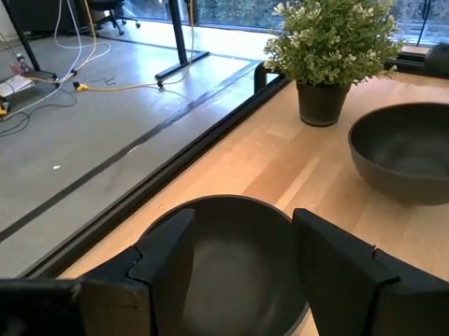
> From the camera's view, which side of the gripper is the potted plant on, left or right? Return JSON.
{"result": "right"}
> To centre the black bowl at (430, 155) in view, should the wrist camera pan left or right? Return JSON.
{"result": "right"}
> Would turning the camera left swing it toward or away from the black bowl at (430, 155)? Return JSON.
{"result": "away from"}
